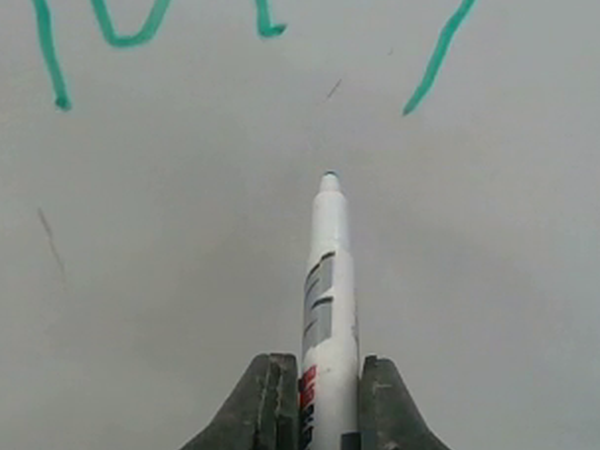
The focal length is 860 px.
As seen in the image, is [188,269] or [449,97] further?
[188,269]

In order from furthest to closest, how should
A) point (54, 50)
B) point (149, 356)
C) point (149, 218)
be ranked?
point (149, 356) → point (149, 218) → point (54, 50)

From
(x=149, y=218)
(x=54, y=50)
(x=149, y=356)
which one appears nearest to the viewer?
(x=54, y=50)

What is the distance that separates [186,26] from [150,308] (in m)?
0.08

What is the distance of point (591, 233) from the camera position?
241mm

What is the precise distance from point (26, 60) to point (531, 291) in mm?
152

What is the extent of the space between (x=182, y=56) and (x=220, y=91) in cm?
1.3

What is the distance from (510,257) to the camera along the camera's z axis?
24.4cm

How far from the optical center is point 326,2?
0.21m

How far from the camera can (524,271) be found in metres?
0.25

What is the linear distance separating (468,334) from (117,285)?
105 mm

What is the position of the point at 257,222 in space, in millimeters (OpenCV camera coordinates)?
(-11, -1, 238)

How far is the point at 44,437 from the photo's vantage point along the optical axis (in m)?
0.27

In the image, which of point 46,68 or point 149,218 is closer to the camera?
point 46,68

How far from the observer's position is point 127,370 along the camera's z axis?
10.31 inches

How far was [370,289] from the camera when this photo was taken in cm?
24.9

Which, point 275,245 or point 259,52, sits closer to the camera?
point 259,52

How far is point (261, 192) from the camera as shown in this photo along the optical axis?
0.23 metres

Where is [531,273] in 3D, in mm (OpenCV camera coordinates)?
(68, 14, 247)

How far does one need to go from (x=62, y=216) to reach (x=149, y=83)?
0.150 feet

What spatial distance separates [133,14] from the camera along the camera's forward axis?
21.0 centimetres

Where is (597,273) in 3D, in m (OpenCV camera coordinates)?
(0.088, 0.014, 0.247)

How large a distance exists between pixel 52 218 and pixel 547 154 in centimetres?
13.5
